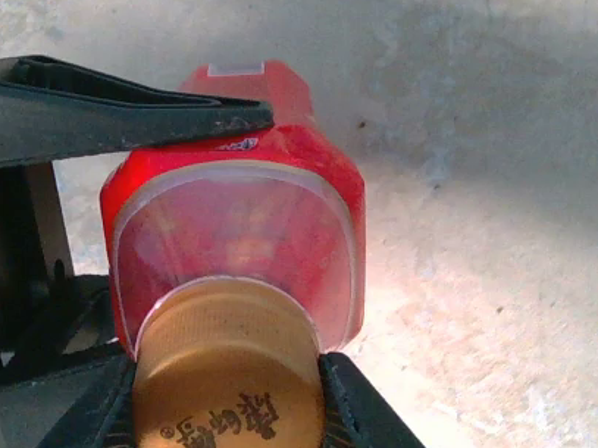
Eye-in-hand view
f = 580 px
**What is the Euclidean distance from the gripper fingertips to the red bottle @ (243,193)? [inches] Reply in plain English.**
The distance separating the red bottle @ (243,193) from the fingertips is 1.5 inches.

